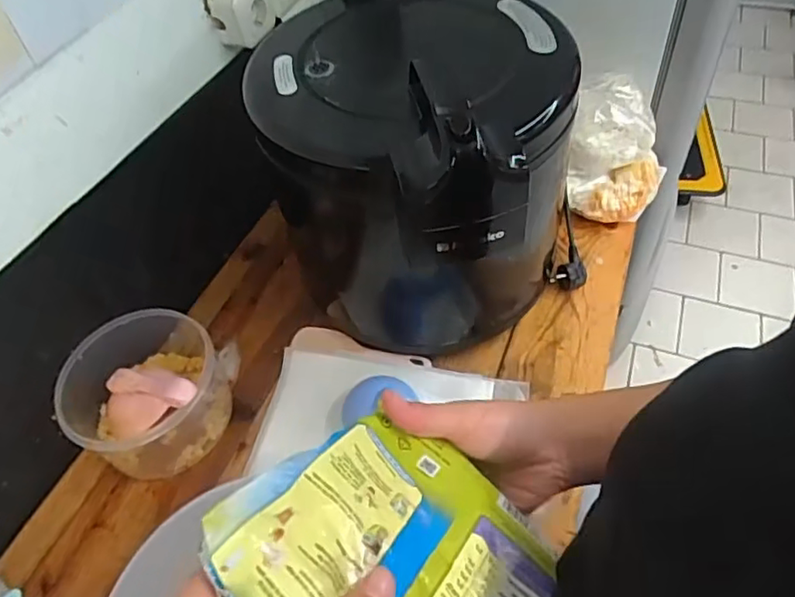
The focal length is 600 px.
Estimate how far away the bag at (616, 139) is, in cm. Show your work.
Edges: (624, 73), (611, 224)
Real size ≈ 23.2 cm
Size in pixels = √((624 - 611)² + (224 - 73)²) = 152 px
Distance from the camera = focal length · real size / size in pixels = 600 · 23.2 / 152 = 91.6 cm
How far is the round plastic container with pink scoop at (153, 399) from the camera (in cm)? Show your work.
Edges: (54, 393), (233, 394)
Real size ≈ 22.0 cm
Size in pixels = √((233 - 54)² + (394 - 393)²) = 179 px
Distance from the camera = focal length · real size / size in pixels = 600 · 22.0 / 179 = 73.7 cm
